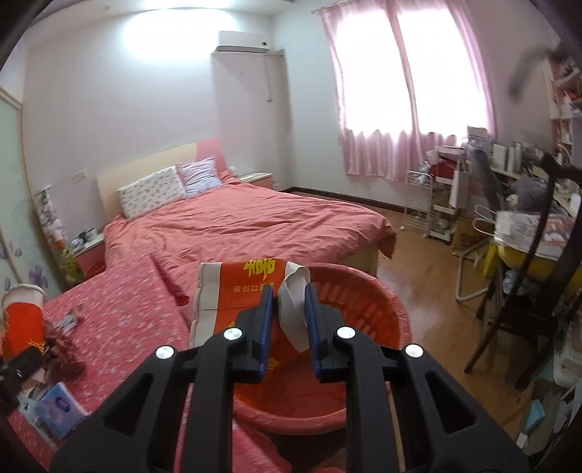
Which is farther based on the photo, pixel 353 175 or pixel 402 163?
pixel 353 175

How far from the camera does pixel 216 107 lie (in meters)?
2.296

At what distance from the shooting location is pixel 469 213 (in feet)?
4.218

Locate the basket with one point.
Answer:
(371, 309)

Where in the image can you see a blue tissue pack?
(60,406)

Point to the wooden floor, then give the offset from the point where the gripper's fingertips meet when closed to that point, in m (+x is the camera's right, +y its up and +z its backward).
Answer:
(429, 277), offset (0.954, -0.227, -1.173)

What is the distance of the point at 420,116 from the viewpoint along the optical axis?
5.356 ft

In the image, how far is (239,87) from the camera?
239.2 centimetres

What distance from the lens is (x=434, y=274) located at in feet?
4.318

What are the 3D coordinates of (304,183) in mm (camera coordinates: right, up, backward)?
(211, 811, -3242)

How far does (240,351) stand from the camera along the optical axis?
0.070 meters

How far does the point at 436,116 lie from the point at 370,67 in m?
0.881

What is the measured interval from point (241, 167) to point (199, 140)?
67.4 centimetres

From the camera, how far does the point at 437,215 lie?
1703 mm

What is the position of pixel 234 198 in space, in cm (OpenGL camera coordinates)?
(-45.6, 32.6, -178.6)

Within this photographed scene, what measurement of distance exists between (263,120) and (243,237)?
233.5 centimetres

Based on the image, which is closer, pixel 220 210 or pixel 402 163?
pixel 220 210

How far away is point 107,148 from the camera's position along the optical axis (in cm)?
159.5

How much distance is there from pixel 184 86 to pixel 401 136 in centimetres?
243.6

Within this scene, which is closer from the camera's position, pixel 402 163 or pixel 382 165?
pixel 402 163
